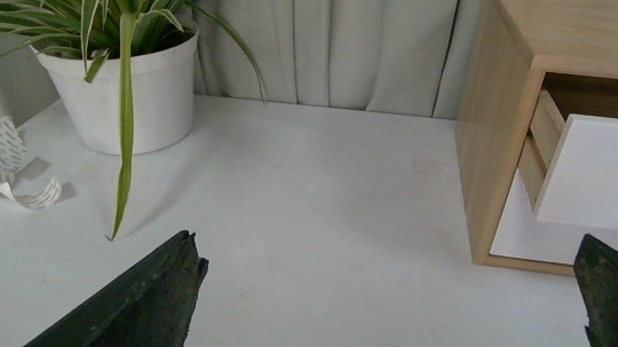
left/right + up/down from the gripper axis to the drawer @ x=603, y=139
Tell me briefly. It's 146mm right and 55mm down.
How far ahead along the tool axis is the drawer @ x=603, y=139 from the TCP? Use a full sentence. Projected onto the approach axis, the distance from the fingertips to the drawer @ x=603, y=139 comes to 160mm.
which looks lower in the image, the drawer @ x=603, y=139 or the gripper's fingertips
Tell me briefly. In the image, the gripper's fingertips appear lower than the drawer @ x=603, y=139.
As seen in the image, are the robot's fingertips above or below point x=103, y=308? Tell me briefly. The robot's fingertips appear above point x=103, y=308 in the image.
